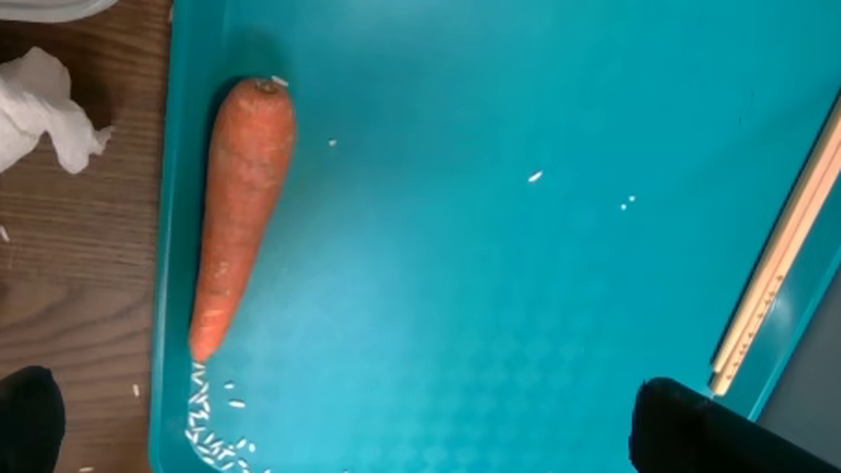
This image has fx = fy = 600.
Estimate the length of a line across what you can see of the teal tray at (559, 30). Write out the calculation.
Real size ~ 27.3 cm
Opposite edges: (162, 183), (789, 186)
Size in the image = sqrt((789 - 162)**2 + (186 - 183)**2) = 627 px
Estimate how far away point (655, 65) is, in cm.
24.0
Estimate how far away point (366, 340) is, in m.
0.280
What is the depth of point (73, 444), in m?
0.292
